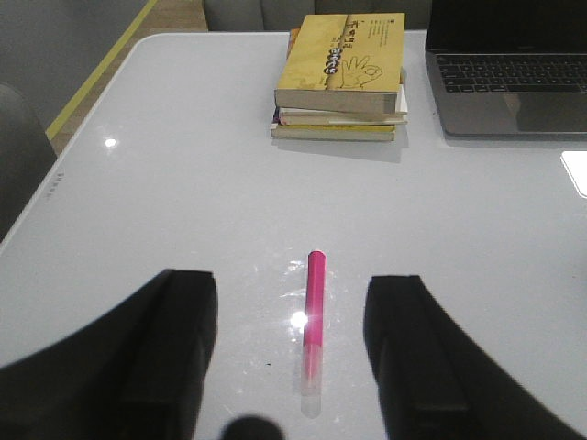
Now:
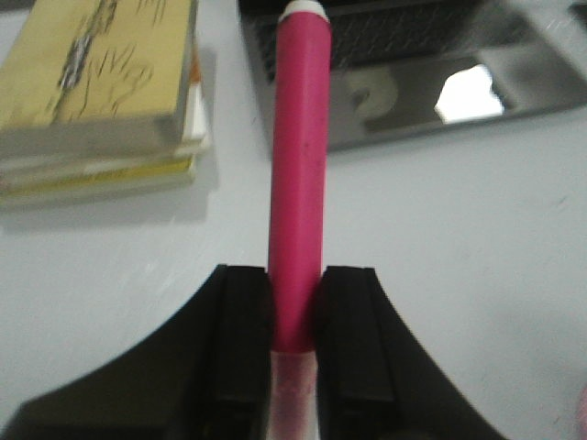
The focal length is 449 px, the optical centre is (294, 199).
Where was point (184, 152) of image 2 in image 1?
[390, 122]
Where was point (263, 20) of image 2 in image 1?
[443, 54]
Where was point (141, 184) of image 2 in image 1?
[360, 138]
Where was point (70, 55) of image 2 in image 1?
[329, 57]
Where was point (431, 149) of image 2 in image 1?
[566, 147]
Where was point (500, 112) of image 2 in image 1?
out of view
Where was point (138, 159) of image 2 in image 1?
[363, 121]
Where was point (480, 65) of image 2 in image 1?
out of view
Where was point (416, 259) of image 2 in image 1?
[546, 206]
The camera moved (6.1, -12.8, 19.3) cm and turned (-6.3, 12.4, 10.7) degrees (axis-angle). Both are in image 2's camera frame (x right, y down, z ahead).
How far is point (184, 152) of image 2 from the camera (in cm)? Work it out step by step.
Match in image 1: (390, 122)
Lens distortion: small
Corrected for the turn = (390, 122) rotated by (6.3, -12.4, -10.7) degrees = (272, 64)
Shift in x = 272 - 184 = 88 px
Pixels from centre = 272 - 294 = -22 px
Depth = (focal length * move right - pixels from centre * move ahead) / shift = (449 * 6.1 - (-22) * 19.3) / 88 = (2738.9 - (-424.6)) / 88 = 3163.5 / 88 = 35.9 cm
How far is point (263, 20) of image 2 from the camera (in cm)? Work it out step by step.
Match in image 1: (443, 54)
Lens distortion: small
Corrected for the turn = (443, 54) rotated by (6.3, -12.4, -10.7) degrees = (312, -12)
Shift in x = 312 - 263 = 49 px
Pixels from centre = 312 - 294 = 18 px
Depth = (focal length * move right - pixels from centre * move ahead) / shift = (449 * 6.1 - 18 * 19.3) / 49 = (2738.9 - 347.4) / 49 = 2391.5 / 49 = 48.8 cm
